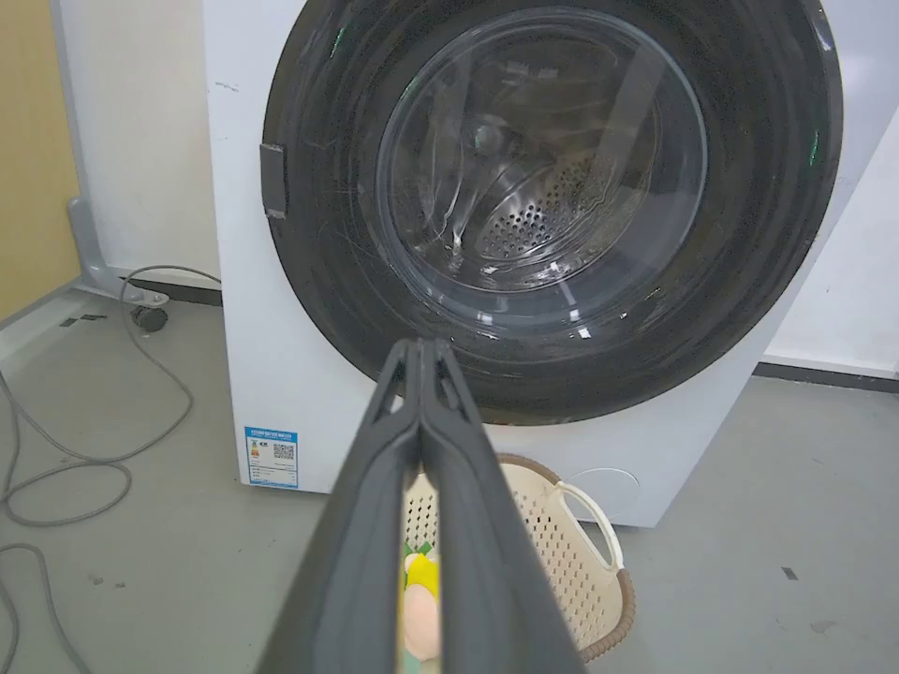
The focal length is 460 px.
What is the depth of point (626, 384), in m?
0.50
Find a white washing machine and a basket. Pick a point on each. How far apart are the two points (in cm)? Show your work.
White washing machine: at (549, 176), depth ≈ 48.1 cm
Basket: at (590, 578), depth ≈ 50.6 cm
Gap in the image plane ≈ 44.4 cm
Depth gap = 50.6 − 48.1 = 2.5 cm
Total distance = √(gap in the image plane² + depth gap²) = √(44.4² + 2.5²) = 44.5 cm
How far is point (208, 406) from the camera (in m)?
0.83
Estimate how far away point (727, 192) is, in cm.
42.4
